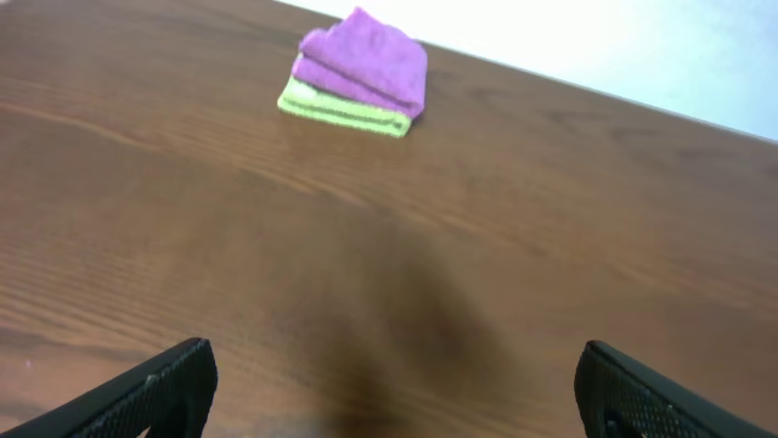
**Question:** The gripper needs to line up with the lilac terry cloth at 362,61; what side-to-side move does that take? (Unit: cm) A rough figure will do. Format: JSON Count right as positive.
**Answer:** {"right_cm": -3}

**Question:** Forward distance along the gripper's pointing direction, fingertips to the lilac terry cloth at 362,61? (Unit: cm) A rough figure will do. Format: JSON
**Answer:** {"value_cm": 39}

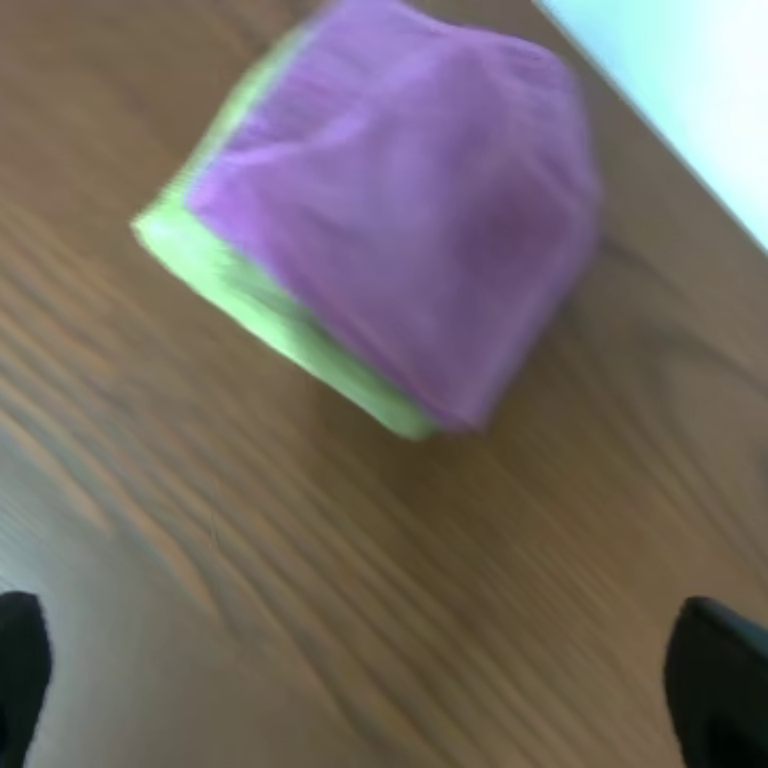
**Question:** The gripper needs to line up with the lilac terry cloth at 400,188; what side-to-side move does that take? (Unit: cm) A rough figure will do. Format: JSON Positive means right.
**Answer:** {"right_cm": 2}

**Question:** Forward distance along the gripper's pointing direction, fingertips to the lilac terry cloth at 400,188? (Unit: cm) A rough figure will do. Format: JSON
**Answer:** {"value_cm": 21}

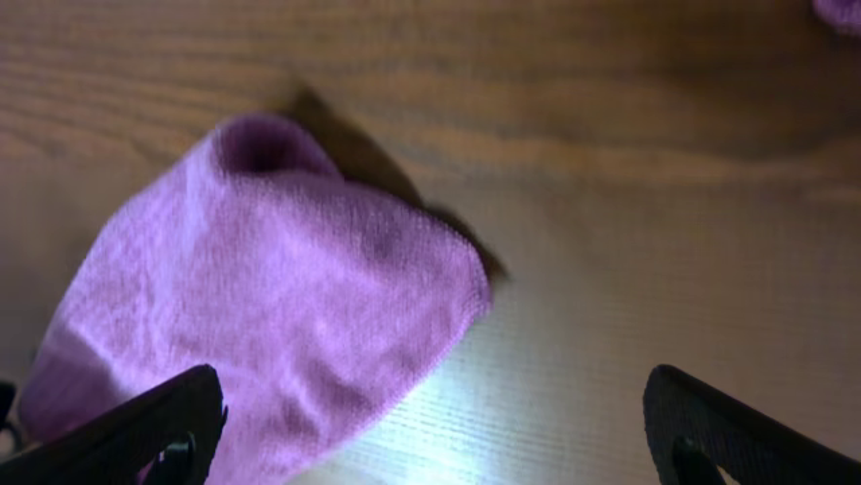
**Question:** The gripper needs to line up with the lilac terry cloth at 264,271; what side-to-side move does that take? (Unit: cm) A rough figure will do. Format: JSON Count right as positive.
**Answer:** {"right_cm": -8}

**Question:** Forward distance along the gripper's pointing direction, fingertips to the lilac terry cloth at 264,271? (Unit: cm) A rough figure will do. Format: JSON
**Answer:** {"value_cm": 11}

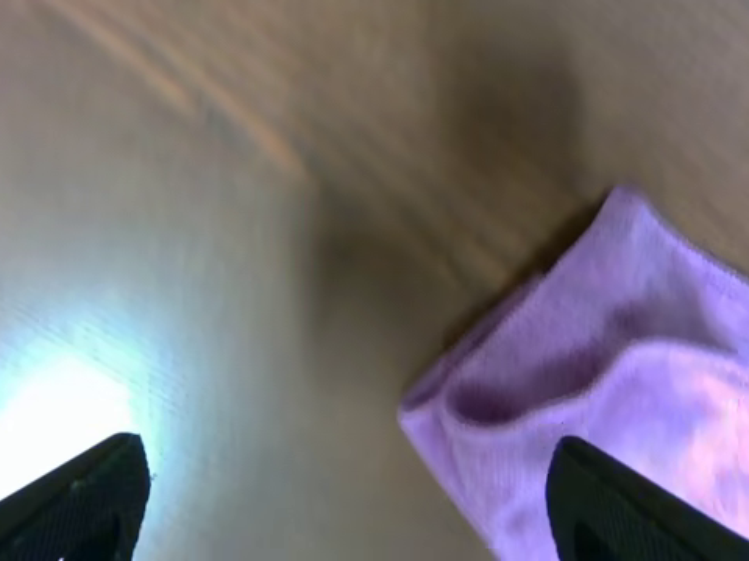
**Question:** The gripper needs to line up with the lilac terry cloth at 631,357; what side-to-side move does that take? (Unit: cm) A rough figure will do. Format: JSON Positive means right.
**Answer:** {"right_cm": 11}

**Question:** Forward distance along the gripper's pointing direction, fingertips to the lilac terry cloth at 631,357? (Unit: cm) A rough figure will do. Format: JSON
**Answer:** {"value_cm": 9}

